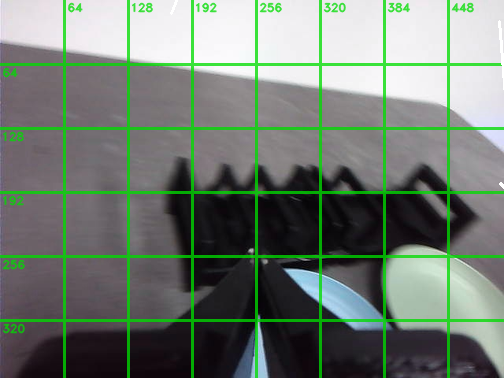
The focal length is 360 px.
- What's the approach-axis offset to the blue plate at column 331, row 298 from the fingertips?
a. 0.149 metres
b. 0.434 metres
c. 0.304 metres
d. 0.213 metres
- d. 0.213 metres
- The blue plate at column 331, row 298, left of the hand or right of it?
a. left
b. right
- b. right
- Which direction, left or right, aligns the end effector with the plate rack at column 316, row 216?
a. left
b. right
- b. right
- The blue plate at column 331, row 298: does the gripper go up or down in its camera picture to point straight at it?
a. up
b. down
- b. down
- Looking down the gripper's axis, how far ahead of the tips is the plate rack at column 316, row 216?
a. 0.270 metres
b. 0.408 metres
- a. 0.270 metres
